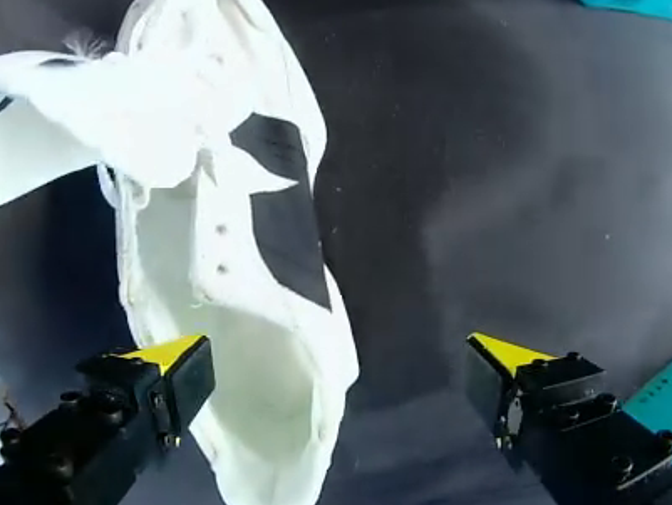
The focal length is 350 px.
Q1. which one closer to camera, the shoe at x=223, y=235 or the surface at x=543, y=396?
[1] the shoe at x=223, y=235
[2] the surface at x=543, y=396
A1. 2

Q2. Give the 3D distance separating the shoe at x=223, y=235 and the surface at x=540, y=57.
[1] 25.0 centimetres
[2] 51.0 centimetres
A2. 1

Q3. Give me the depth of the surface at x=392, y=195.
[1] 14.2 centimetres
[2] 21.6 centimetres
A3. 2

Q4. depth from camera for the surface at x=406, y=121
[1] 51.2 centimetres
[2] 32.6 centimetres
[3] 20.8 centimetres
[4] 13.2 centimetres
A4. 3

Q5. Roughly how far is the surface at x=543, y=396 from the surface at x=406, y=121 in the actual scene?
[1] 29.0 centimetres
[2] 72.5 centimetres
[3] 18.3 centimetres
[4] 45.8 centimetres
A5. 3

